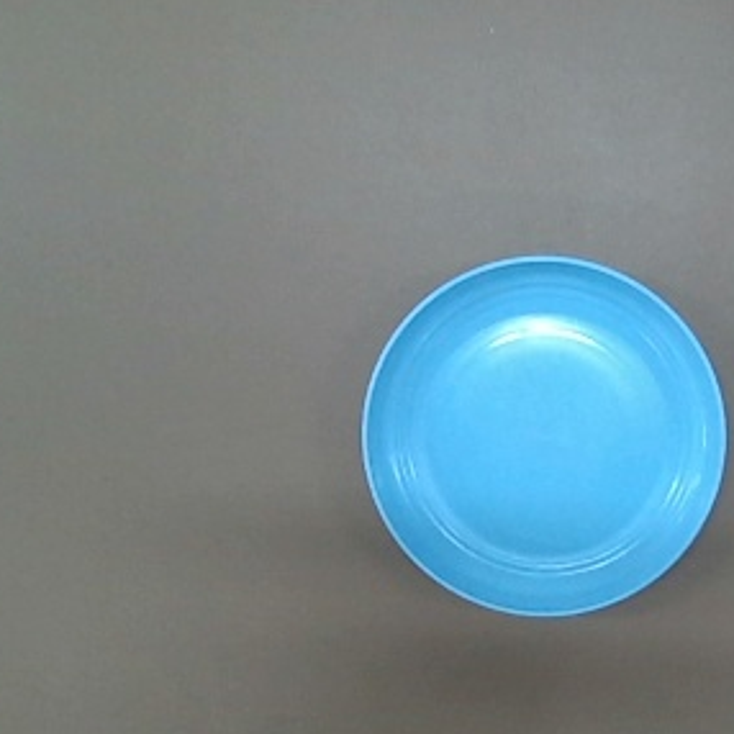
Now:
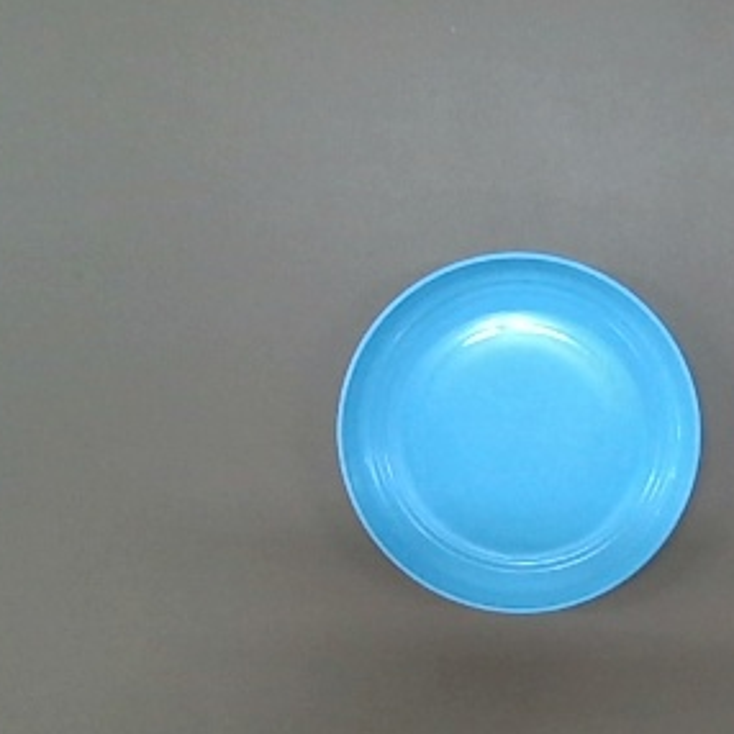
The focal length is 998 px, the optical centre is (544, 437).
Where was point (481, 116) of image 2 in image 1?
[517, 118]
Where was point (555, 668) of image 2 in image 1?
[571, 672]
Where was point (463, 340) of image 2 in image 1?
[490, 341]
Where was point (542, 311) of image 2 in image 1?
[571, 315]
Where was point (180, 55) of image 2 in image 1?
[218, 46]
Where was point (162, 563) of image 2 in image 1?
[181, 554]
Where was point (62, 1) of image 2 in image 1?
out of view
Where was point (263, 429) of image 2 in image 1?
[286, 424]
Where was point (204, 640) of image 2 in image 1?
[219, 633]
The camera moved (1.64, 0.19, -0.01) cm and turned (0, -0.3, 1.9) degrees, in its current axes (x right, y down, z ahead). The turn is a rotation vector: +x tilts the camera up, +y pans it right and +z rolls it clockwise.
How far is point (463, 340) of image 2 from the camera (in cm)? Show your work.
Match in image 1: (490, 341)
Lens distortion: small
Without the rotation = (490, 341) rotated by (0, 0.3, -1.9) degrees = (492, 343)
Disparity in x = 492 - 463 = 29 px
Pixels from centre = 492 - 544 = -52 px
Depth = (focal length · move right - pixels from centre · move ahead) / disparity = (998 · 1.64 - (-52) · (-0.01)) / 29 = (1636.72 - 0.52) / 29 = 1636.2 / 29 = 56.4 cm
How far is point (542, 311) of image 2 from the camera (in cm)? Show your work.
Match in image 1: (571, 315)
Lens distortion: small
Without the rotation = (571, 315) rotated by (0, 0.3, -1.9) degrees = (572, 314)
Disparity in x = 572 - 542 = 30 px
Pixels from centre = 572 - 544 = 28 px
Depth = (focal length · move right - pixels from centre · move ahead) / disparity = (998 · 1.64 - 28 · (-0.01)) / 30 = (1636.72 - (-0.28)) / 30 = 1637 / 30 = 54.6 cm
